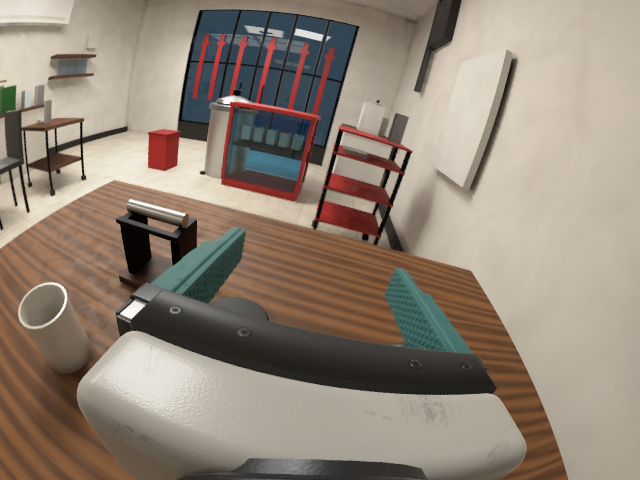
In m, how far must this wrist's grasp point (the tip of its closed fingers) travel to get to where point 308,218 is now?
2.407

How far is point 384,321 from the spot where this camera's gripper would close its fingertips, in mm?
335

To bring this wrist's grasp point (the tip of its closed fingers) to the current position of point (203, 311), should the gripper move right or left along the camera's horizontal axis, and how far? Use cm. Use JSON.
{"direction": "left", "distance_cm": 3.2}

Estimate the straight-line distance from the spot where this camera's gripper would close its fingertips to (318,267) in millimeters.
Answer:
385

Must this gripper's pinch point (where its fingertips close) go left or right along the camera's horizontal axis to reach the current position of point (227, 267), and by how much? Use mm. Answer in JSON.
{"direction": "left", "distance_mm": 54}

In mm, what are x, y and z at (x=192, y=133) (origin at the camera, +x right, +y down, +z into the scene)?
(-2562, -2140, 4480)

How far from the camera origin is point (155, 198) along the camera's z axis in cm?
64.9

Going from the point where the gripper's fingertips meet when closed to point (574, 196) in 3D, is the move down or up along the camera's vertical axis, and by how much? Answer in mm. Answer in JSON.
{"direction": "up", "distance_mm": 172}

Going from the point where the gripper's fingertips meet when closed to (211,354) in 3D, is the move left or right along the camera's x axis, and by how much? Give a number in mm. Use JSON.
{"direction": "left", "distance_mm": 25}

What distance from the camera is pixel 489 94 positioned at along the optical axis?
109.7 centimetres

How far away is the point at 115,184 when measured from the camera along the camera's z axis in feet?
2.167

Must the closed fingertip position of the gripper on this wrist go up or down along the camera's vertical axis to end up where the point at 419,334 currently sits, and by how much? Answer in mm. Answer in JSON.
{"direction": "down", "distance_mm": 32}

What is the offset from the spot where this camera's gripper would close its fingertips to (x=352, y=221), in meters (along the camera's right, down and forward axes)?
(0.266, -0.168, 1.912)

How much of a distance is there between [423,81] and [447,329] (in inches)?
126.51

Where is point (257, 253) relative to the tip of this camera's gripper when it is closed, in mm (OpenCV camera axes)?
(-135, 12, 370)

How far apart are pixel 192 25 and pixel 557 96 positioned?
5647 mm

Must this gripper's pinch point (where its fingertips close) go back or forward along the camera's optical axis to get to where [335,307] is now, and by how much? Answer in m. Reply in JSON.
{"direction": "forward", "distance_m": 0.285}

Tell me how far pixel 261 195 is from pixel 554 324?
108.48 inches

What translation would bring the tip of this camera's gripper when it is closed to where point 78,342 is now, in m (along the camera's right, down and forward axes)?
(-0.309, 0.114, 0.026)

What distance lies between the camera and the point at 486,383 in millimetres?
62
